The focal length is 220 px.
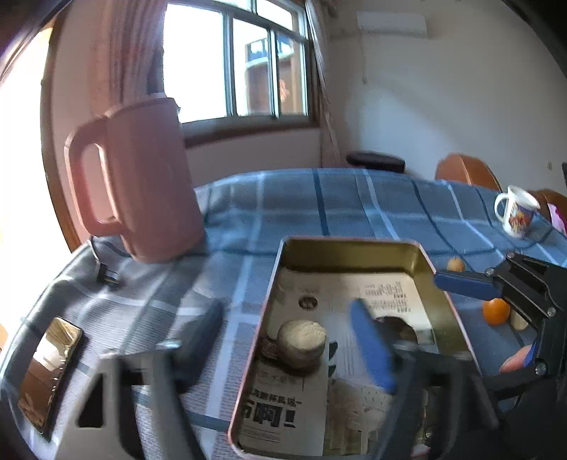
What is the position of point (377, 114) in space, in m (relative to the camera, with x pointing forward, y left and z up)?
(2.016, -1.055, 1.481)

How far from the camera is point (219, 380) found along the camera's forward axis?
0.448ft

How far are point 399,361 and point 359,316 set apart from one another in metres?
0.033

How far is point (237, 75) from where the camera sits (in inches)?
45.53

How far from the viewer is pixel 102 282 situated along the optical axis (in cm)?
21.7

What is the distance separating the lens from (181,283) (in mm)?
233

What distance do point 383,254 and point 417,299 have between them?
0.062m

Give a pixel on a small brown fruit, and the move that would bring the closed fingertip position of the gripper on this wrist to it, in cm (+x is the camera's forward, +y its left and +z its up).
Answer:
(455, 264), offset (8.0, -21.3, 1.0)

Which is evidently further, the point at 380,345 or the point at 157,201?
the point at 157,201

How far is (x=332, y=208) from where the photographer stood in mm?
357

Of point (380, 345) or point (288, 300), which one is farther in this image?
point (288, 300)

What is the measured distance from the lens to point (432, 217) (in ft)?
1.113

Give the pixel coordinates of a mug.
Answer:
(517, 212)

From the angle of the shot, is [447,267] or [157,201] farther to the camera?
[157,201]

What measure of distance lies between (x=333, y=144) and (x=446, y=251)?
7.499ft

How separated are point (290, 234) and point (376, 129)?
8.060ft

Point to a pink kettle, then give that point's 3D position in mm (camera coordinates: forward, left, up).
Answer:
[142,184], at (230, 185, 77)

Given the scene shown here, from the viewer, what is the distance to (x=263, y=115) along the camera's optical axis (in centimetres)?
149.2

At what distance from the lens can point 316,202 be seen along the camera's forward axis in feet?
1.197

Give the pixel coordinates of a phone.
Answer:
[46,368]

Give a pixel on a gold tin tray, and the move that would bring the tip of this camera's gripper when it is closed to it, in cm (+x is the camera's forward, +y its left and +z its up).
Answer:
(349, 244), offset (9.0, -6.7, 3.4)

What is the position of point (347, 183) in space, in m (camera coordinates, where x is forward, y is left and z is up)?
(0.386, -0.115, 0.113)
